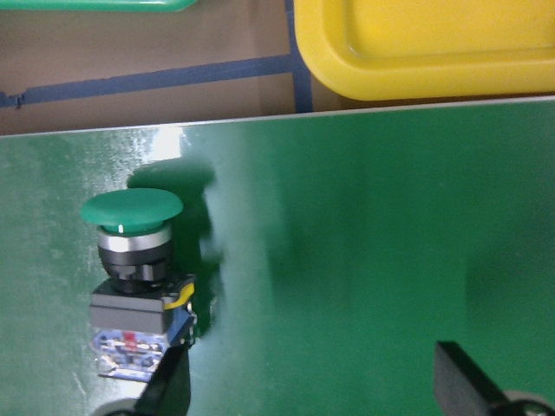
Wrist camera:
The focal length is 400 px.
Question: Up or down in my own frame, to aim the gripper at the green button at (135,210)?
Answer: Up

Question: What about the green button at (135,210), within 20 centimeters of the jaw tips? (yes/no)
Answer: Yes

